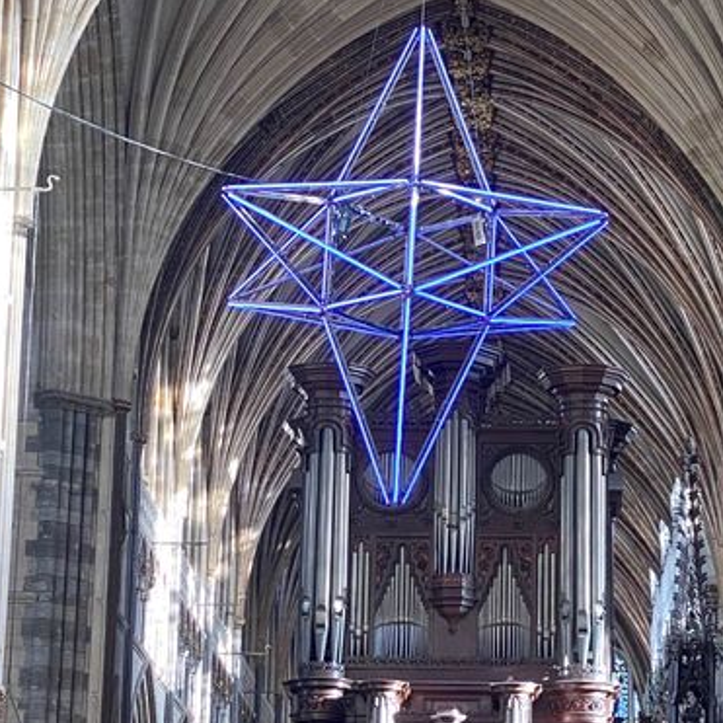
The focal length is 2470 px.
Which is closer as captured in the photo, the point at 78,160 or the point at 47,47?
the point at 47,47

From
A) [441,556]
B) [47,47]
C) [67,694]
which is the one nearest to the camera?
[47,47]

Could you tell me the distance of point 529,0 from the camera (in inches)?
1451

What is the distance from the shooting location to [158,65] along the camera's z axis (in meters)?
35.1

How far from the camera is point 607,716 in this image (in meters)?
37.0

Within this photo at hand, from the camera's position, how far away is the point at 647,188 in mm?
41843

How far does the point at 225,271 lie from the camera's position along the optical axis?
42.6 meters

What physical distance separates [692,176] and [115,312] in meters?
8.61

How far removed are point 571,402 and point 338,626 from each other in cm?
526

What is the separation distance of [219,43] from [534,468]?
914cm

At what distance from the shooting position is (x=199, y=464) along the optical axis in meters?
46.6

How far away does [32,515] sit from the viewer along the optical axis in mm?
33483

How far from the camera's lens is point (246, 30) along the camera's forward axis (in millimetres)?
35334

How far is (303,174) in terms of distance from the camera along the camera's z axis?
138ft

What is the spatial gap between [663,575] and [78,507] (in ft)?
70.6

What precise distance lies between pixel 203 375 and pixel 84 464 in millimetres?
9317

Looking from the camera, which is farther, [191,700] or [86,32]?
[191,700]

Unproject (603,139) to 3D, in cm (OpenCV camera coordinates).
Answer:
(407, -374, 4131)

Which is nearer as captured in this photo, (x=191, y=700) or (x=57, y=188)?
(x=57, y=188)

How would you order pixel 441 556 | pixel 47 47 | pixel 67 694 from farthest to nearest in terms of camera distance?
pixel 441 556 → pixel 67 694 → pixel 47 47

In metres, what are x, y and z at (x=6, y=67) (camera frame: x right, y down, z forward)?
(-3.92, -3.26, 27.31)

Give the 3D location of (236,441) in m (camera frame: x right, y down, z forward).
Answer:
(-2.43, 1.56, 48.32)

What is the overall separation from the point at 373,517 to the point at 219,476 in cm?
832
